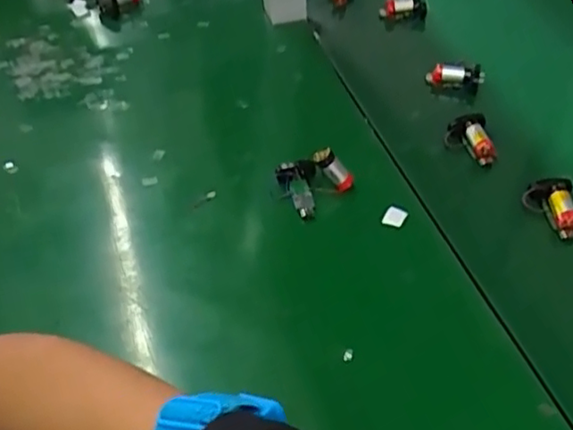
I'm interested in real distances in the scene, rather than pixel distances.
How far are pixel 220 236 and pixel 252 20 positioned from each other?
31.6cm

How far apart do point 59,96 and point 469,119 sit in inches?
15.30

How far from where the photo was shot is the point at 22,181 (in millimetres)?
544

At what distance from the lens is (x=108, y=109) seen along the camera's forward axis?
1.974 feet

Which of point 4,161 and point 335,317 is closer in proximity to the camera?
point 335,317

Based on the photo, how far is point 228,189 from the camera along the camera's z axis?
52.1cm

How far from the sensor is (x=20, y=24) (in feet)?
2.378

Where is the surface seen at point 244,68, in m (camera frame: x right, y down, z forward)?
(-0.043, -0.152, 0.649)

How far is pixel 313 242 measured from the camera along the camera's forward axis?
0.481 meters

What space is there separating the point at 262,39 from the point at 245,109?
12.6cm

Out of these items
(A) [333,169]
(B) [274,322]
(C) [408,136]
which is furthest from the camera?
(C) [408,136]

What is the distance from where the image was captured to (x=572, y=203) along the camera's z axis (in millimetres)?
489

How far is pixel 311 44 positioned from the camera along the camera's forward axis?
0.671 m

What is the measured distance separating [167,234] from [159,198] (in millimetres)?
46

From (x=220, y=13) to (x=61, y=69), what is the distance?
19.6cm

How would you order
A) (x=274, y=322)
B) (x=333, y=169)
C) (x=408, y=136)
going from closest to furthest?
(x=274, y=322)
(x=333, y=169)
(x=408, y=136)

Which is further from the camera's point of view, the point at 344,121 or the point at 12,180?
the point at 344,121

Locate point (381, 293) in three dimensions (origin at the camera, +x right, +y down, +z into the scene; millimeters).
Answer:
(67, 55, 445)

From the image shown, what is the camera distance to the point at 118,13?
717 millimetres

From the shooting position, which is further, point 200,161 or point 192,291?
point 200,161

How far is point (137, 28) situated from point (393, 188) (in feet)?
1.272

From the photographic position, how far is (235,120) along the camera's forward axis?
0.583 m

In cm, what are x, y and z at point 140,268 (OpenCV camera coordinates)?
(-10.6, 3.9, 45.9)
